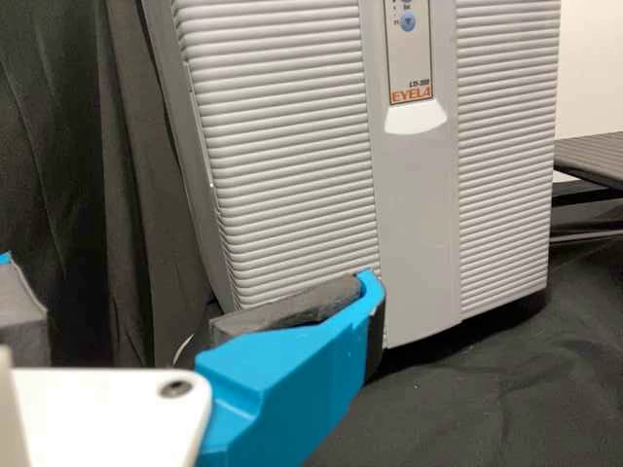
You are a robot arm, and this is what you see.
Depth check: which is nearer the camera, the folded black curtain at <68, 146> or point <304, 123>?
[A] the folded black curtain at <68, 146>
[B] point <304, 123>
B
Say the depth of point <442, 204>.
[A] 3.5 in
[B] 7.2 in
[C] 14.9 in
C
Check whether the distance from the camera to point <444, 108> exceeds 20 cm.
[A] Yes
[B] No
A
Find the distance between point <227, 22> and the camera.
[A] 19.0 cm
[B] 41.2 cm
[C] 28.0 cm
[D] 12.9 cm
C
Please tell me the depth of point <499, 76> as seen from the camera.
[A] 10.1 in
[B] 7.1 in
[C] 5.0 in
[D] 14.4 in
D
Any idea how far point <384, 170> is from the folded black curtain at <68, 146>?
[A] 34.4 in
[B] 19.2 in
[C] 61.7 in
B
